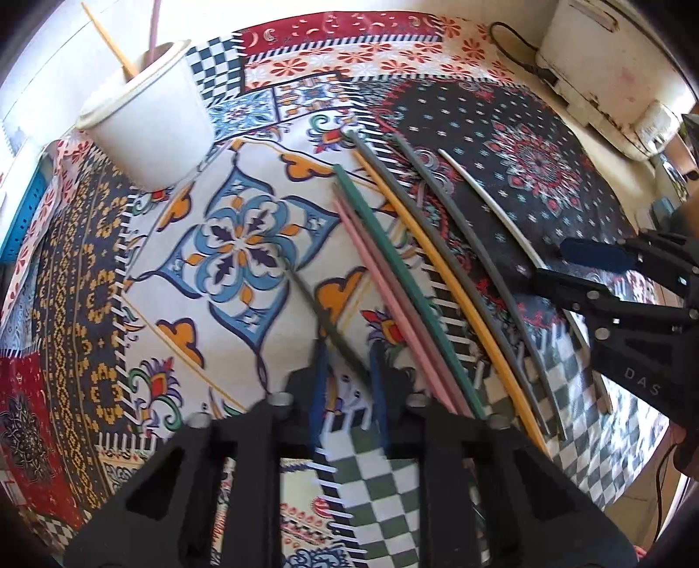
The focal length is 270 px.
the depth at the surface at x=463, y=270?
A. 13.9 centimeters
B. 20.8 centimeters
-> A.
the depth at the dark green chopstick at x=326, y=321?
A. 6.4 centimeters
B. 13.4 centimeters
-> B.
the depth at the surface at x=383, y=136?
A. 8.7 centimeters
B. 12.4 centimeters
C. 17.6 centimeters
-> C.
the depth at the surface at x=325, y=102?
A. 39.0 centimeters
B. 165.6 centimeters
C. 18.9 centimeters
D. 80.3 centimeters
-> C.
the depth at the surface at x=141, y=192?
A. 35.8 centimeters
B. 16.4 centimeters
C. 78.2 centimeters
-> B.
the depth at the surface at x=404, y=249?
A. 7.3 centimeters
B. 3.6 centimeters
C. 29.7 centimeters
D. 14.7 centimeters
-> D.
